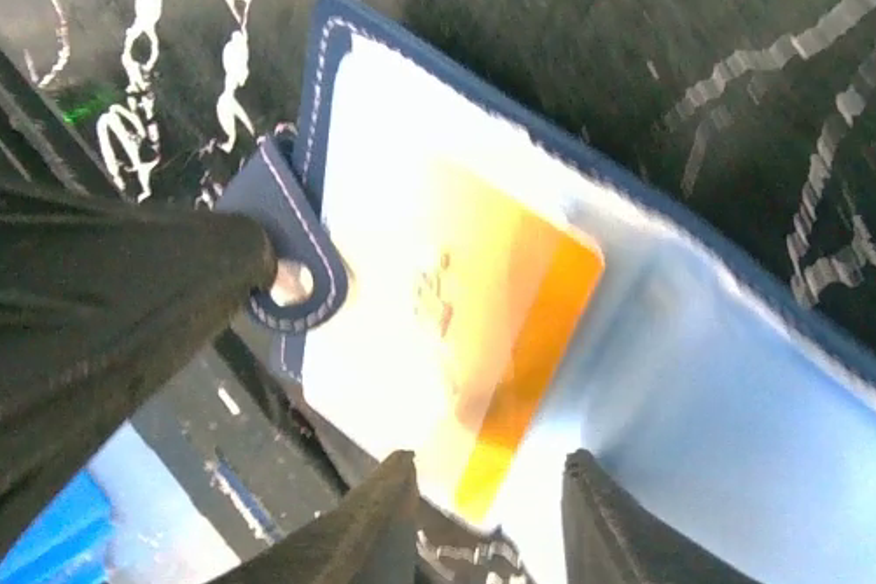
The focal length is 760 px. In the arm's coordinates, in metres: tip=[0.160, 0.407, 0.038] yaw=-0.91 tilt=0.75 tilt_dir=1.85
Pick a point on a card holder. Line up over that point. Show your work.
Card holder: pixel (771, 439)
Where the gripper would land: (490, 429)
Offset right in the picture: about 0.052 m
Offset up in the picture: about 0.022 m
Picture right, in the arm's axes = (cos(yaw), sin(yaw)) = (cos(-0.91), sin(-0.91)) = (0.614, -0.790)
Picture up, in the arm's axes = (-sin(yaw), cos(yaw)) = (0.790, 0.614)
Move = offset right * picture right + offset up * picture up = 0.052 * (0.614, -0.790) + 0.022 * (0.790, 0.614) = (0.049, -0.028) m
Target = tip + move = (0.160, 0.407) + (0.049, -0.028) = (0.209, 0.379) m
Length of the move = sqrt(0.049^2 + (-0.028)^2) = 0.056 m
Lined up already (within 0.02 m)? 0.056 >= 0.02, so no
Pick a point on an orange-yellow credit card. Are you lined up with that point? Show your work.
Orange-yellow credit card: pixel (472, 270)
Where the gripper would land: (490, 429)
Offset right in the picture: about -0.004 m
Offset up in the picture: about 0.035 m
Picture right, in the arm's axes = (cos(yaw), sin(yaw)) = (cos(-0.91), sin(-0.91)) = (0.614, -0.790)
Picture up, in the arm's axes = (-sin(yaw), cos(yaw)) = (0.790, 0.614)
Move = offset right * picture right + offset up * picture up = -0.004 * (0.614, -0.790) + 0.035 * (0.790, 0.614) = (0.025, 0.025) m
Target = tip + move = (0.160, 0.407) + (0.025, 0.025) = (0.185, 0.432) m
Length of the move = sqrt(0.025^2 + 0.025^2) = 0.035 m
Lined up (within 0.02 m)? 0.035 >= 0.02, so no
